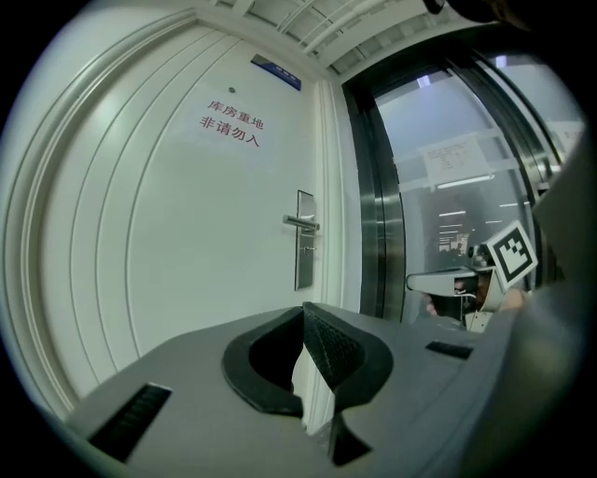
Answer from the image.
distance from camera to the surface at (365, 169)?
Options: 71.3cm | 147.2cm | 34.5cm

71.3cm

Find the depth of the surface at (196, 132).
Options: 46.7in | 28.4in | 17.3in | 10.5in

10.5in

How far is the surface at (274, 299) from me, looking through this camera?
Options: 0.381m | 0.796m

0.381m

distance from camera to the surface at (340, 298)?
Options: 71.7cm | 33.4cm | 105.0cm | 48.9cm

48.9cm

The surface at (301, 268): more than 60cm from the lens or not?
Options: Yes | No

No

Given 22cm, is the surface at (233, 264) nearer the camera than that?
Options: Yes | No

No

